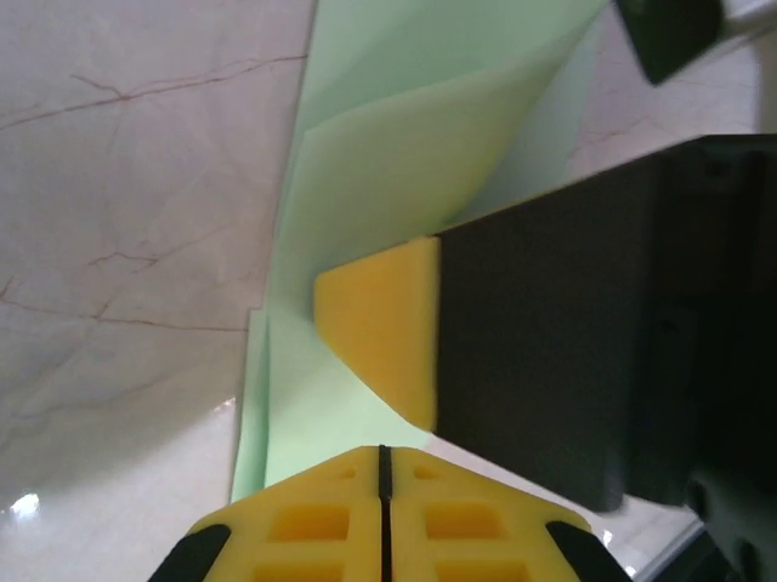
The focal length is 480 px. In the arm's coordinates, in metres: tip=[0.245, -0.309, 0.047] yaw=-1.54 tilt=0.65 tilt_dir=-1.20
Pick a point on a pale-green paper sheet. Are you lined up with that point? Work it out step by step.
Pale-green paper sheet: pixel (421, 90)
Spot straight below the gripper: (308, 407)
Gap right in the picture ≈ 0.033 m
Gap up in the picture ≈ 0.076 m
Picture right, in the arm's axes = (cos(yaw), sin(yaw)) = (cos(-1.54), sin(-1.54)) = (0.031, -1.000)
Picture up, in the arm's axes = (-sin(yaw), cos(yaw)) = (1.000, 0.031)
Move = gap right × picture right + gap up × picture up = 0.033 × (0.031, -1.000) + 0.076 × (1.000, 0.031) = (0.077, -0.031) m
Target = tip + move = (0.245, -0.309) + (0.077, -0.031) = (0.322, -0.340) m
Distance to move = √(0.077² + (-0.031)²) = 0.083 m
Lined up (within 0.02 m)? 0.083 ≥ 0.02, so no
